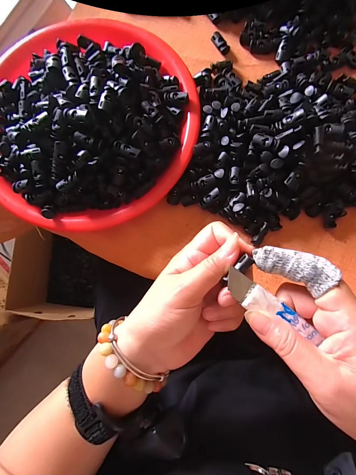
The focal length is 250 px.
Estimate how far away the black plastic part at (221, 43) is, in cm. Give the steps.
Edge pixels: (213, 33), (228, 54)
Physical size: about 3.2 cm
Size in the image = sqrt((228 - 213)^2 + (54 - 33)^2) = 26 px
Depth = focal length * physical size / size in the image = 250 * 3.2 / 26 = 30.8 cm
